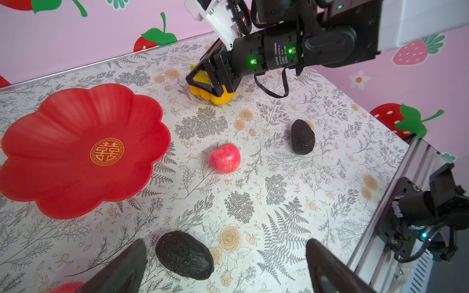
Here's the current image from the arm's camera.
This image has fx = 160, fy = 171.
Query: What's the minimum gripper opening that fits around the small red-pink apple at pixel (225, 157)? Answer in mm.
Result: 62 millimeters
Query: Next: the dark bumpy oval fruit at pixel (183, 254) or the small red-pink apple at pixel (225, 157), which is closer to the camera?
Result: the dark bumpy oval fruit
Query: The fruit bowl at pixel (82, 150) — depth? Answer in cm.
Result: 32.5 centimeters
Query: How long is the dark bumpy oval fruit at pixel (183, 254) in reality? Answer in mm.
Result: 91 millimeters
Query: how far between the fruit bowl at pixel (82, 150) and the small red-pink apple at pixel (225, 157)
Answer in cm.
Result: 28.4 centimeters
